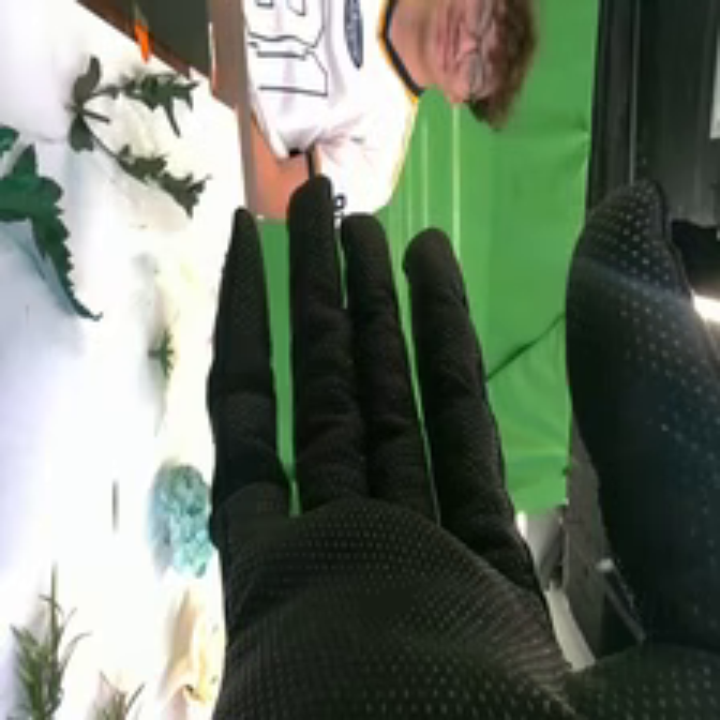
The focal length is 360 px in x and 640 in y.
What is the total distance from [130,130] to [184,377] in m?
0.11

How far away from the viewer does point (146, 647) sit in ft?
0.74

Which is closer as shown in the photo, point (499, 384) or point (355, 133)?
point (355, 133)

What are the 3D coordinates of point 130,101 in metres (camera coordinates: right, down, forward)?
(-0.151, -0.093, 0.233)

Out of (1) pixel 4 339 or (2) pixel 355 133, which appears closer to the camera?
(1) pixel 4 339

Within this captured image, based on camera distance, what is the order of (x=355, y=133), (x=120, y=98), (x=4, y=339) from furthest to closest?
(x=355, y=133) → (x=120, y=98) → (x=4, y=339)

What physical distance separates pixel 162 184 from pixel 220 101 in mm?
145

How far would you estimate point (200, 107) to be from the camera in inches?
13.22

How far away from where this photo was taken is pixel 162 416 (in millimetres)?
255

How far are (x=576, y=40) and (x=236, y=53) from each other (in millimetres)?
1691

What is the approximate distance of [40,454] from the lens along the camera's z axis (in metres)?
0.16

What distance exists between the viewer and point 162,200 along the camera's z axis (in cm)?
26.7

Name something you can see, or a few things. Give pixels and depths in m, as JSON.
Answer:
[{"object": "blue-green flower", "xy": [181, 519], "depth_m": 0.241}, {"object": "cream flower", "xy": [197, 647], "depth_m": 0.266}, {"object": "leafy sprig", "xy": [143, 168], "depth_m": 0.243}]

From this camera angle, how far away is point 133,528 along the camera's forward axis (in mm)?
219

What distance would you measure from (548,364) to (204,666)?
5.694 ft

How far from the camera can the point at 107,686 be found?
0.631 feet

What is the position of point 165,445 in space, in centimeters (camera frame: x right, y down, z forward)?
(-14.1, 3.5, 25.8)

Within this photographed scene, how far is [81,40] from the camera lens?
0.637 ft
